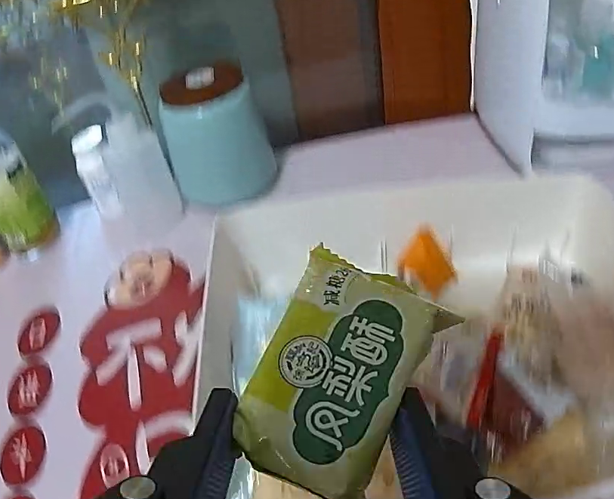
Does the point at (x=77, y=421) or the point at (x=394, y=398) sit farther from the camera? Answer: the point at (x=77, y=421)
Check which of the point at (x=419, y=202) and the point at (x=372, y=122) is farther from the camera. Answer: the point at (x=372, y=122)
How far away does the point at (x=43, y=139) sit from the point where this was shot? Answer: 51.4cm
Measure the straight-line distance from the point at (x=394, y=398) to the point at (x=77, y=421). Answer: 32.6cm
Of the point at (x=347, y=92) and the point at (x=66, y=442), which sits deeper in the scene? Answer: the point at (x=347, y=92)
